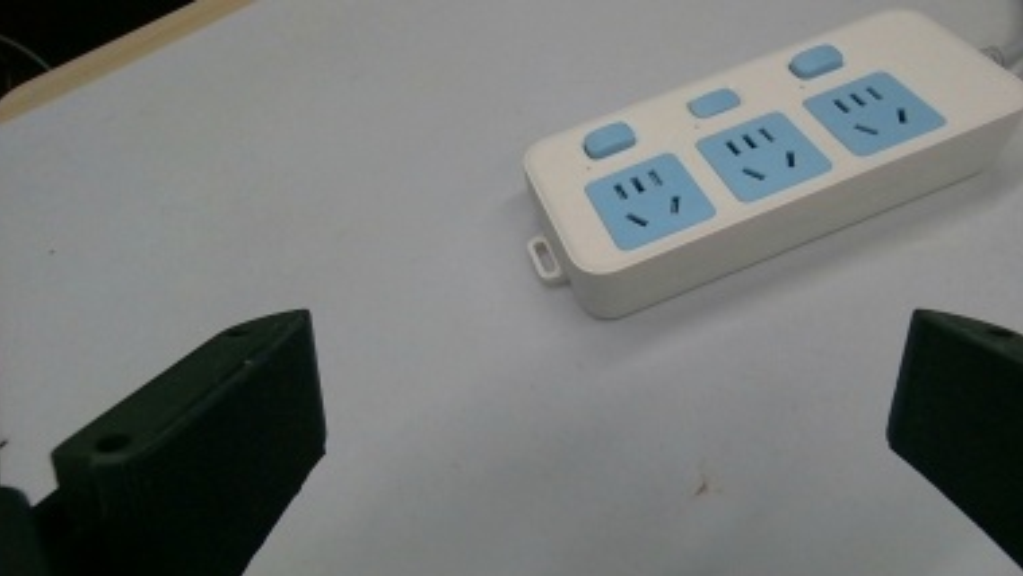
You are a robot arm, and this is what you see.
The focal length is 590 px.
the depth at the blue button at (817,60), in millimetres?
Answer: Around 216 mm.
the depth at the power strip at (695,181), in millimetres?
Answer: Around 196 mm.
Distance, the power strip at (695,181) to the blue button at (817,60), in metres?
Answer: approx 0.073 m
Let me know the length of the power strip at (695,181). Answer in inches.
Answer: Best guess, 6.9 in.
